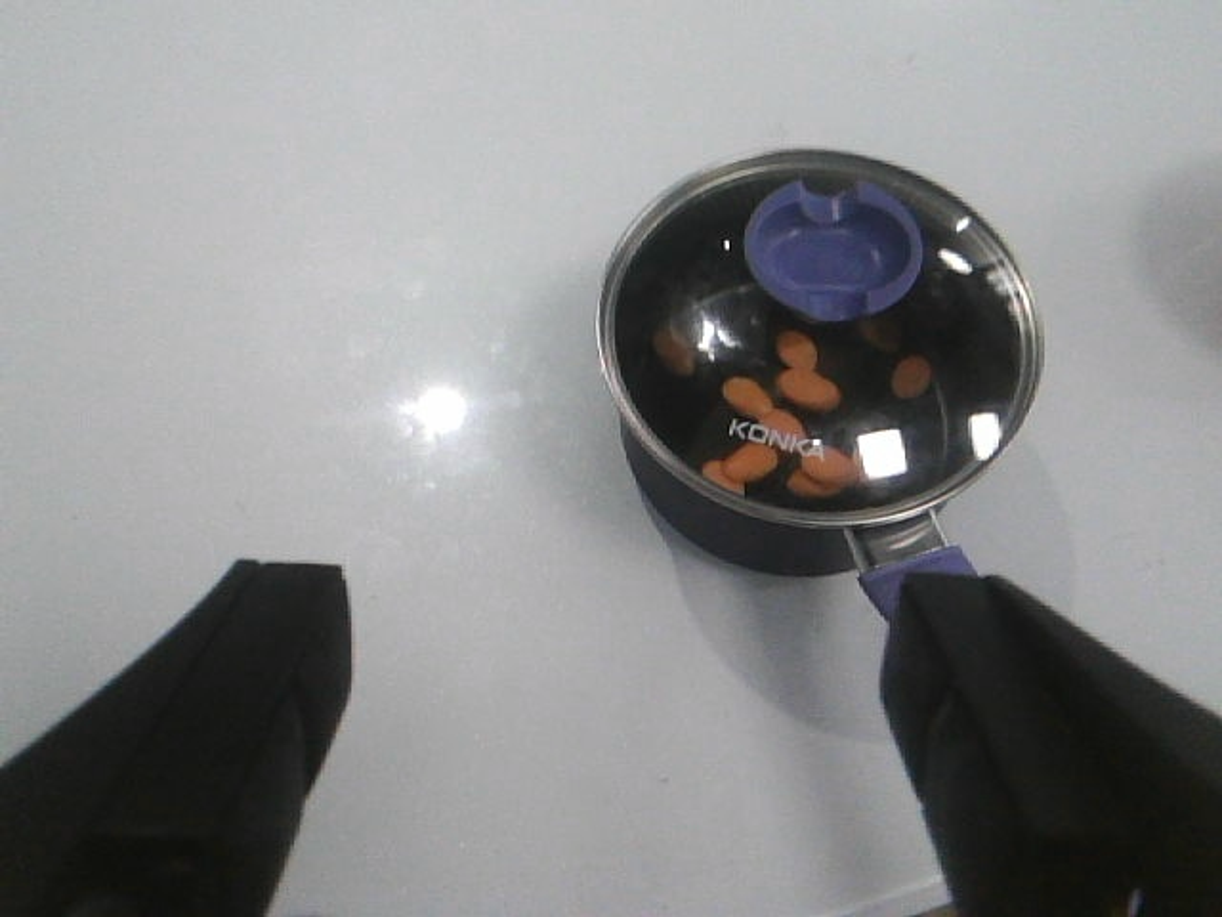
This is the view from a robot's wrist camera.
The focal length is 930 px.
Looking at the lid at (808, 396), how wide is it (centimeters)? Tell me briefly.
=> The lid at (808, 396) has a width of 17.0 cm.
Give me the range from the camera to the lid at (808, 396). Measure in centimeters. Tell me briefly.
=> The estimated depth of the lid at (808, 396) from the camera is 35.3 cm.
